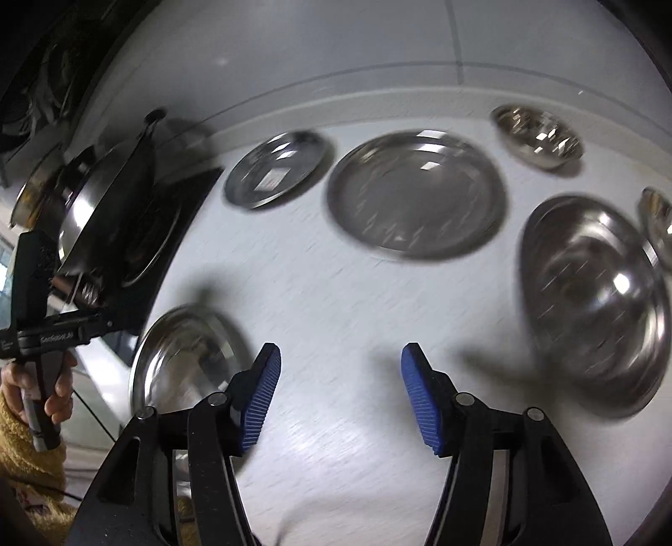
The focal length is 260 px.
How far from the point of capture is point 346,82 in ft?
0.932

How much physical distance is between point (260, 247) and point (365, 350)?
0.550ft

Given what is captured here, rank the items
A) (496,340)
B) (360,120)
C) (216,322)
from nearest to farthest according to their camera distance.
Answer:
(496,340) → (216,322) → (360,120)

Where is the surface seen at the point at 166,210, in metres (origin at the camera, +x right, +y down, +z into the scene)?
(-0.323, -0.139, 0.402)

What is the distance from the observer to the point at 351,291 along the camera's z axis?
226 millimetres

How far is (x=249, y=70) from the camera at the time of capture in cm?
27.8

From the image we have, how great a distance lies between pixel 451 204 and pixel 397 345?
0.149 meters

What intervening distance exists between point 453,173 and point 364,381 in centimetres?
23.2

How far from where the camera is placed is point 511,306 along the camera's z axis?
0.570 ft

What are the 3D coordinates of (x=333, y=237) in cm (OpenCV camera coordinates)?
(-0.2, -4.7, 25.9)

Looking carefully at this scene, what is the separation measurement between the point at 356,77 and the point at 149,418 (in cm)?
40.3

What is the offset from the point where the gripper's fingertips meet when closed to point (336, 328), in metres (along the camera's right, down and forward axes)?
(-0.001, 0.001, 0.084)

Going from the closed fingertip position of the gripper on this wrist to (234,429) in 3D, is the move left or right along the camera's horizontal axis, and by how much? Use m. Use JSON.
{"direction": "left", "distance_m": 0.033}

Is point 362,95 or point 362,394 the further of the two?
point 362,95

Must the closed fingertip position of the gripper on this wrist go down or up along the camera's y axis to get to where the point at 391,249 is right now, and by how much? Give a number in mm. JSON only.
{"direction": "up", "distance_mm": 67}

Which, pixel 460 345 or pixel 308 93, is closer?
pixel 460 345

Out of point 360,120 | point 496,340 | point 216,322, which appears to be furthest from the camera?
point 360,120

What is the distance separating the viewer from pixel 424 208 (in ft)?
0.786

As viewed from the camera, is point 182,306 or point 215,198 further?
point 215,198

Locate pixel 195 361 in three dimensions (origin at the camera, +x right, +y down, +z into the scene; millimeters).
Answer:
(-142, 79, 227)

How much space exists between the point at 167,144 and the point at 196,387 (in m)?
0.531

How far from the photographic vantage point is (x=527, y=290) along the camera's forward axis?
153mm

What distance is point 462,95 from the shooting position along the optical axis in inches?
9.79

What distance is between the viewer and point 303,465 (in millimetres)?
167

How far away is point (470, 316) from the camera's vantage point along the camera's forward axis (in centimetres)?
18.3

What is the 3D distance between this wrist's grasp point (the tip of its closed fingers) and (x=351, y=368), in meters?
0.074

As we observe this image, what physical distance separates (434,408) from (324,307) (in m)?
0.159
